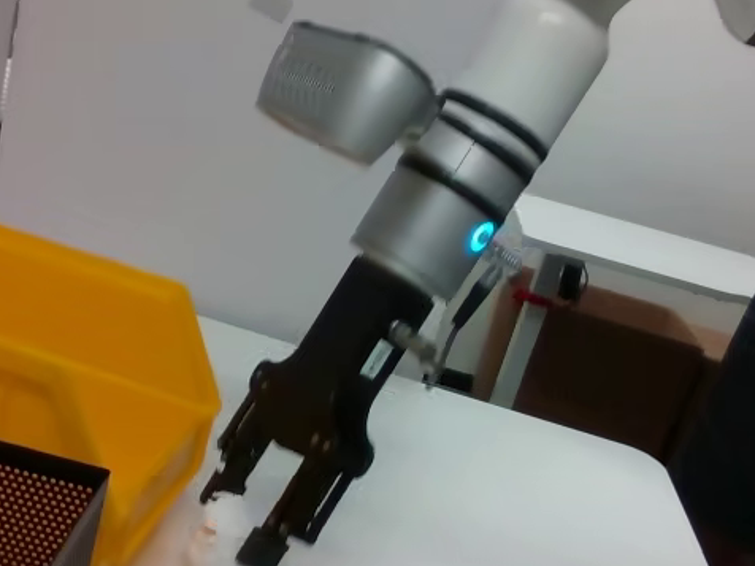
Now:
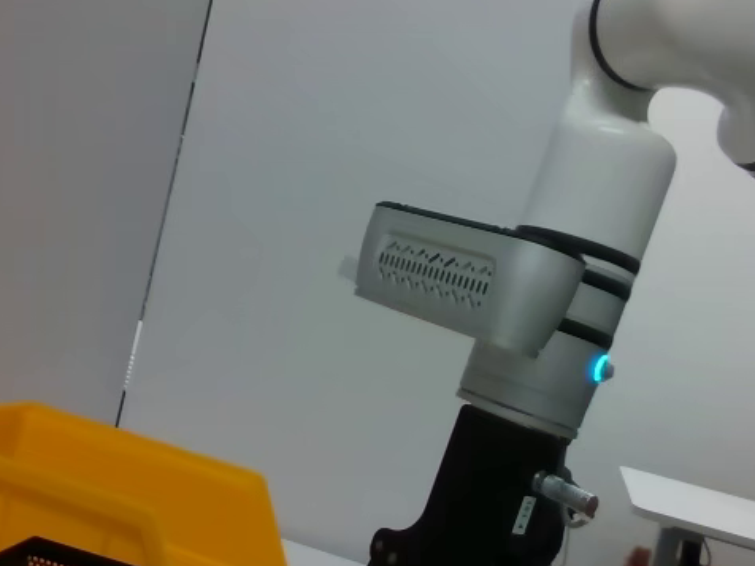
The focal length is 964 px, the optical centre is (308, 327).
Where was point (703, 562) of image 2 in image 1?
[582, 281]
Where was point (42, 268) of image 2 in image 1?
out of view
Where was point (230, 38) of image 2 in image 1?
out of view
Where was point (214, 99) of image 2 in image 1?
out of view
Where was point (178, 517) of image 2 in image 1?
[85, 332]
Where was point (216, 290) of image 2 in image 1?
[102, 23]
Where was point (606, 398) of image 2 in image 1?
hidden
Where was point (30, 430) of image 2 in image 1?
out of view
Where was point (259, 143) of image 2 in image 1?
out of view
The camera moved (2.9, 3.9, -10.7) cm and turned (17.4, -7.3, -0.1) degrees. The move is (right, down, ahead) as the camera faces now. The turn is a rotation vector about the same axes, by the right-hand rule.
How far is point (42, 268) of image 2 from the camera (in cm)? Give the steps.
Same point in image 1: out of view, so can't triangulate
Depth ~ 76.8 cm
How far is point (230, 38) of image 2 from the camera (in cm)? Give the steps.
Same point in image 1: out of view, so can't triangulate
Depth ~ 93.8 cm
